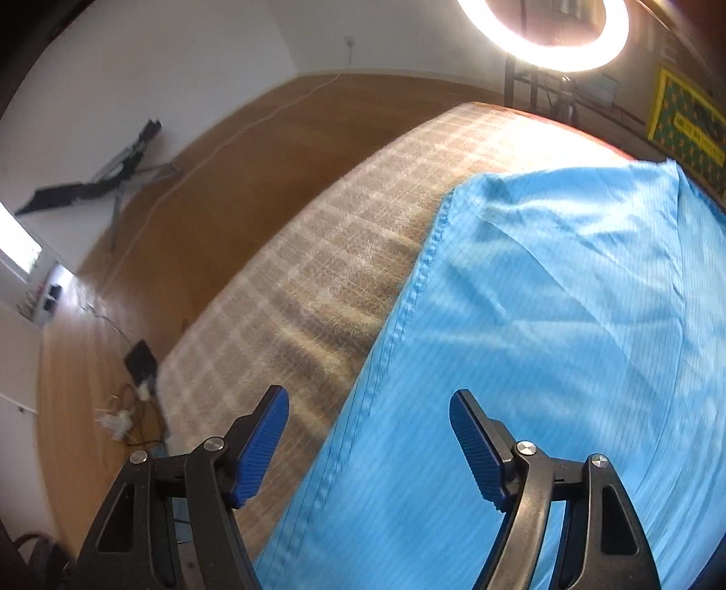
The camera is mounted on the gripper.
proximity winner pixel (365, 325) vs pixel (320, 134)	pixel (365, 325)
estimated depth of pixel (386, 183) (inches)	10
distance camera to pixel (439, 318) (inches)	7
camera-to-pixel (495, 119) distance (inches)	12
